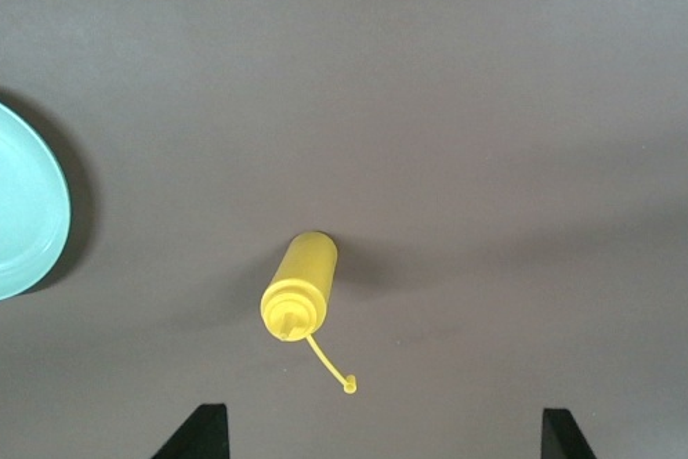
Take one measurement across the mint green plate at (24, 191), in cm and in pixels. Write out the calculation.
Real size ≈ 15.1 cm
Edge pixels: (24, 122), (24, 289)
Size in pixels = 289 − 122 = 167 px
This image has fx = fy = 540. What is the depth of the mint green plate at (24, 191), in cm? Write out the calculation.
Distance = focal length × real size ÷ size in pixels = 540 × 15.1 ÷ 167 = 48.8 cm
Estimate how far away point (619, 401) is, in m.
0.601
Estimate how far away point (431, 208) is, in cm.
51.9
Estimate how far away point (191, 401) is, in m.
0.553
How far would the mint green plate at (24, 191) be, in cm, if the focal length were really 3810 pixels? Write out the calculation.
Distance = focal length × real size ÷ size in pixels = 3810 × 15.1 ÷ 167 = 344.5 cm
